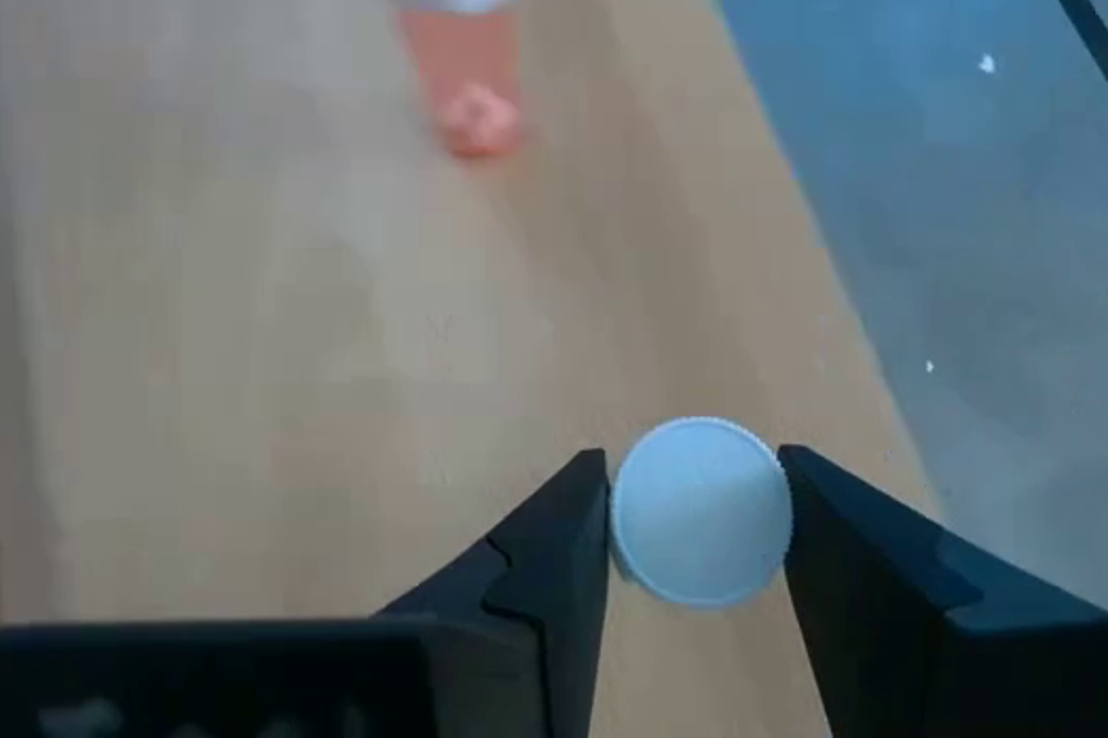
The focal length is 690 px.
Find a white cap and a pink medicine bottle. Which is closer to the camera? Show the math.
White cap: pixel (698, 487), depth ≈ 9.5 cm
Pink medicine bottle: pixel (455, 9), depth ≈ 13.2 cm
Depths: 9.5 < 13.2
Closer to the camera: white cap
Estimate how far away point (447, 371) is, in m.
0.165
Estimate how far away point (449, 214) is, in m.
0.176
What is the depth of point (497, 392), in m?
0.165
